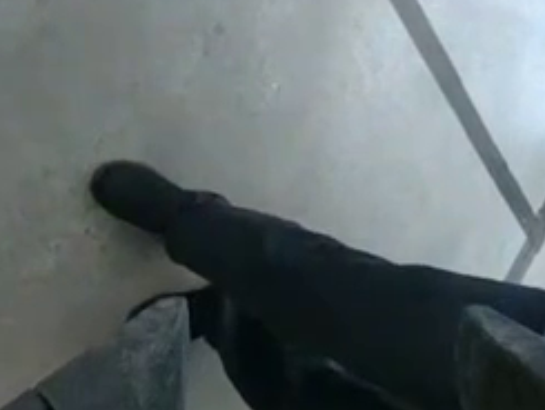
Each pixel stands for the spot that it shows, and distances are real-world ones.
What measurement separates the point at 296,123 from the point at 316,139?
6.5 centimetres

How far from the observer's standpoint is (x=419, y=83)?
67.41 inches

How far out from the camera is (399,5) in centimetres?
165.2

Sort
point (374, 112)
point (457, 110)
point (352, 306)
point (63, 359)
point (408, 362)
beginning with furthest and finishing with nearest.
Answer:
point (457, 110)
point (374, 112)
point (63, 359)
point (352, 306)
point (408, 362)

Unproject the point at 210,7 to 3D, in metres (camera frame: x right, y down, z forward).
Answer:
(-0.114, -0.361, 1.325)

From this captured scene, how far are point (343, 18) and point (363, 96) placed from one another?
0.573 feet

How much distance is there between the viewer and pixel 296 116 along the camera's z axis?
1478 millimetres

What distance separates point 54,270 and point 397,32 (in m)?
0.942

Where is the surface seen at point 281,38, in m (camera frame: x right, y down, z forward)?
(0.017, -0.329, 1.438)

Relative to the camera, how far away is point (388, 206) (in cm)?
167.7

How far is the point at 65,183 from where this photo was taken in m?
1.178

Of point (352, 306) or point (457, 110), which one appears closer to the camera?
point (352, 306)

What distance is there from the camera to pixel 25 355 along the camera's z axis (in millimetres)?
1163

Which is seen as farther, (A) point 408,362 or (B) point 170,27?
(B) point 170,27

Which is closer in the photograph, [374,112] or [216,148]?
[216,148]

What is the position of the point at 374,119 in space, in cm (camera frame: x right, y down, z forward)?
(23.0, -19.2, 162.5)

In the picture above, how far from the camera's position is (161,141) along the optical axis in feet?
4.205

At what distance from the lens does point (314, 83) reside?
1.503 metres

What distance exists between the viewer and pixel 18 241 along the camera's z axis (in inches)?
44.85

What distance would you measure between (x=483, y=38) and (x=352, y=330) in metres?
1.304

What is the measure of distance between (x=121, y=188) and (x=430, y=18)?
3.035 feet

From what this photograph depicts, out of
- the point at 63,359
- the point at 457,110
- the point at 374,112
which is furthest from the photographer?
the point at 457,110

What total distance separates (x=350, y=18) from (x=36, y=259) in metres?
0.834
